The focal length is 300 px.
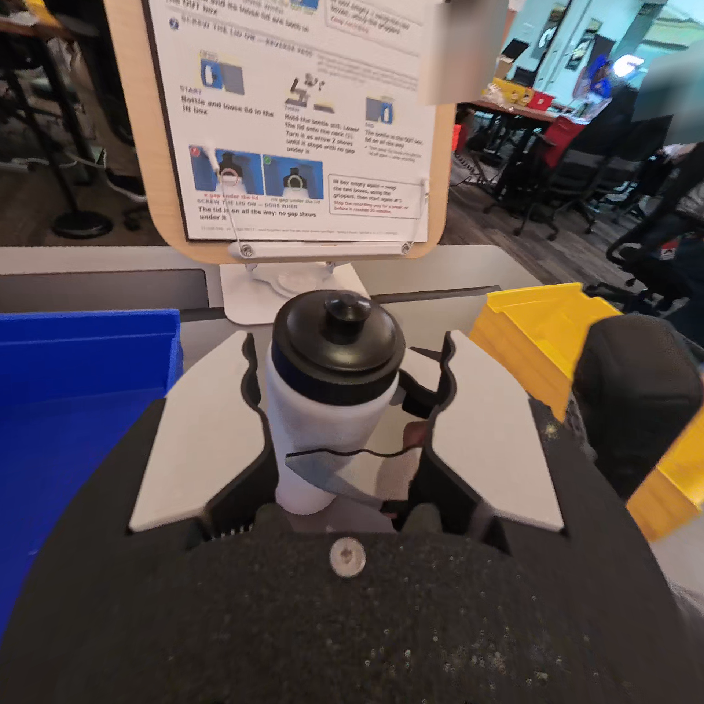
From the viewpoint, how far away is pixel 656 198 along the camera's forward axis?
11.441 feet

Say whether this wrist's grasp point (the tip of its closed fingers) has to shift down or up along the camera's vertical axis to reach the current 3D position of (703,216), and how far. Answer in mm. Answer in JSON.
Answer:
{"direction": "up", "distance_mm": 623}

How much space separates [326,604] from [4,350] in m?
0.342

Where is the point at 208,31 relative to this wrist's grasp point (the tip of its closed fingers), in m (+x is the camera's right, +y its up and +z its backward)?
(-0.118, 0.256, -0.102)

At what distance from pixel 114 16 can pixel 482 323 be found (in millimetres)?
460

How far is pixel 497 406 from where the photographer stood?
84 millimetres

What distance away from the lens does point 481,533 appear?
6.3 cm

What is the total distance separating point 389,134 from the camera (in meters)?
0.334

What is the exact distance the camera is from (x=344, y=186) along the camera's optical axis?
32.9 cm

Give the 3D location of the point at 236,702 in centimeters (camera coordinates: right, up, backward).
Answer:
(-1.4, -4.3, -3.6)

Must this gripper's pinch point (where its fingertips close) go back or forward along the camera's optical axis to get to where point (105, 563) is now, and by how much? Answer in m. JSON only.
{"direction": "back", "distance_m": 0.092}

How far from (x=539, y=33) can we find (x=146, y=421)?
273.59 inches

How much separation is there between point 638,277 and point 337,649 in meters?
2.395

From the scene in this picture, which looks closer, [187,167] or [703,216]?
[187,167]

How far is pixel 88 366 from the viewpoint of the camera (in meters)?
0.274

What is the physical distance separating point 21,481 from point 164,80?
1.147ft

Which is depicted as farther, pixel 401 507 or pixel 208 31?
pixel 208 31

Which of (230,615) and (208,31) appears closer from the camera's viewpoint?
(230,615)

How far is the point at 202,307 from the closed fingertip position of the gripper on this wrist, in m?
0.342

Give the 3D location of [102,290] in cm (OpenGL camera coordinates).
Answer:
(-33.2, 8.1, -39.3)

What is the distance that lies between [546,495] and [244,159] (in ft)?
1.115

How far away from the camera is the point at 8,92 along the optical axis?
195.6 centimetres

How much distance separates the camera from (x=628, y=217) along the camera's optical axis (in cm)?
373.0

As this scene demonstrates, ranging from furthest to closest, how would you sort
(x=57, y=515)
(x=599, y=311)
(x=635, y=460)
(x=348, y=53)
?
(x=599, y=311) → (x=348, y=53) → (x=57, y=515) → (x=635, y=460)

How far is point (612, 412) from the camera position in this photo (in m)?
0.110

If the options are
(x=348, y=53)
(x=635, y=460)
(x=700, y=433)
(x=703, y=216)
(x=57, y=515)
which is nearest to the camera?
(x=635, y=460)

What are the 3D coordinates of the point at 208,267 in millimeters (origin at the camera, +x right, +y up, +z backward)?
(-228, 134, -470)
